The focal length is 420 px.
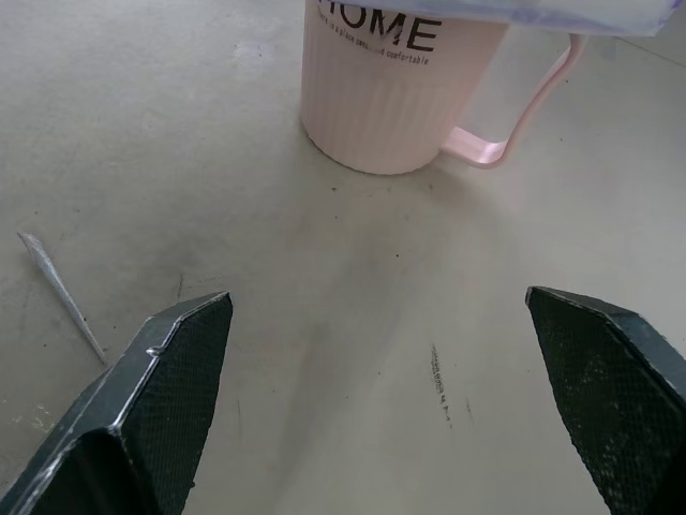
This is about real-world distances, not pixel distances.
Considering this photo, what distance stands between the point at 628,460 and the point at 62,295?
156 mm

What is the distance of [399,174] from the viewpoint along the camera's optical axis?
185 millimetres

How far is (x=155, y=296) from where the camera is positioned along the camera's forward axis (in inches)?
5.59

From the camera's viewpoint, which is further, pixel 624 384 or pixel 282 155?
pixel 282 155

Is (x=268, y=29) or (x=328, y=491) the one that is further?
(x=268, y=29)

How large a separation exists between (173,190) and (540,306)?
0.444ft

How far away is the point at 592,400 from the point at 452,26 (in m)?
0.11

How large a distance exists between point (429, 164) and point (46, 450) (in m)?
0.17

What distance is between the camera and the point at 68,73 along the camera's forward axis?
186 millimetres

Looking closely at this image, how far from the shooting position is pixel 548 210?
0.18 m

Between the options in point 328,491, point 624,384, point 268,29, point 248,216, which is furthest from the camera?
point 268,29

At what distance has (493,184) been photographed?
0.19 metres

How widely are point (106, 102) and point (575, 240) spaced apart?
0.21m

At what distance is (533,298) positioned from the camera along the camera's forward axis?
0.10 meters

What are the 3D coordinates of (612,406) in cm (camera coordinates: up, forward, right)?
(-2.5, 7.1, 4.7)

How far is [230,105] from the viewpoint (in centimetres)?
19.3

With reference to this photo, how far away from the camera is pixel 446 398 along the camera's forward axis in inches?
5.48

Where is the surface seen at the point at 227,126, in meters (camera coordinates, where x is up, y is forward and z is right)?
(0.058, 0.186, -0.048)

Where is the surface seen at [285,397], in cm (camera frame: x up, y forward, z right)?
(-4.4, 13.2, -1.6)

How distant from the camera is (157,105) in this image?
0.19 m

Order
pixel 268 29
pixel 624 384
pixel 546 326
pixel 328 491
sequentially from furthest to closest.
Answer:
pixel 268 29
pixel 328 491
pixel 546 326
pixel 624 384

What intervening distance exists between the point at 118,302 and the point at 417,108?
12.3cm
